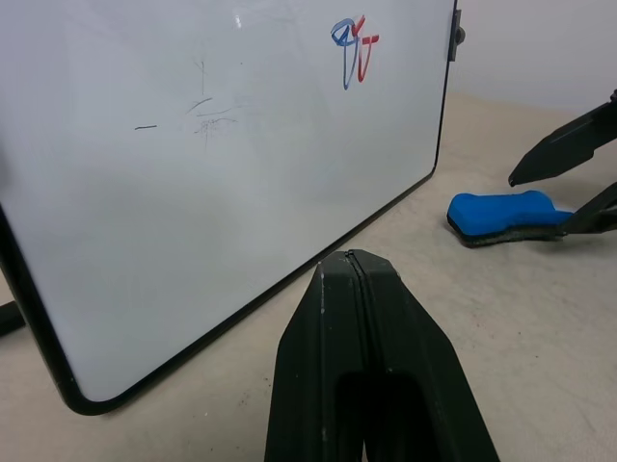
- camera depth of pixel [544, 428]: 13.0cm
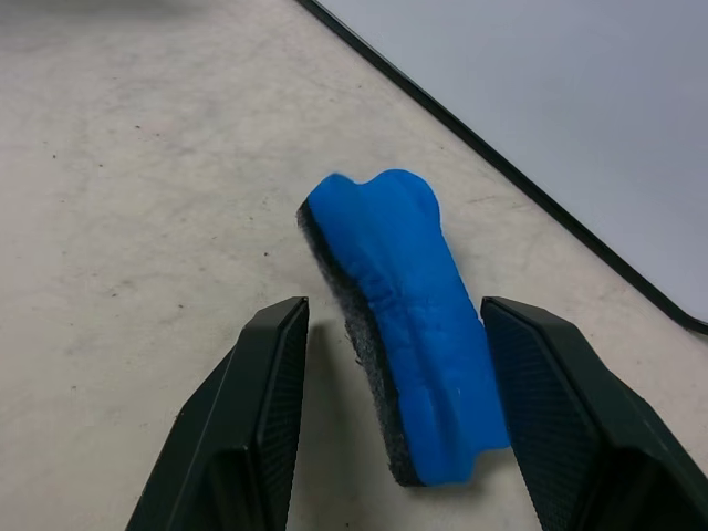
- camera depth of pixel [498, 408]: 9.7cm
